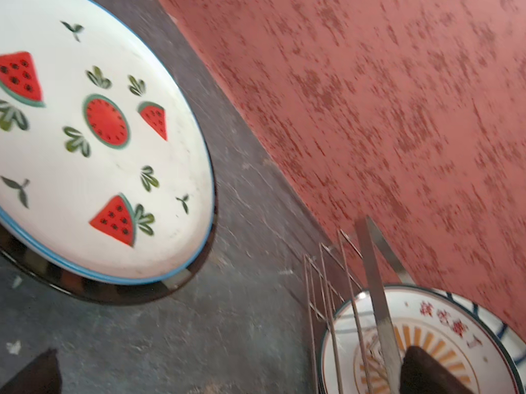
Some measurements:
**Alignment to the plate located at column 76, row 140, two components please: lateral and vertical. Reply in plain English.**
That's 9 cm left and 1 cm up.

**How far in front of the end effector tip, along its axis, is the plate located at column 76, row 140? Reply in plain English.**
14 cm ahead.

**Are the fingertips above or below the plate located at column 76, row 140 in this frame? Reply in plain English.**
The fingertips appear below the plate located at column 76, row 140 in the frame.

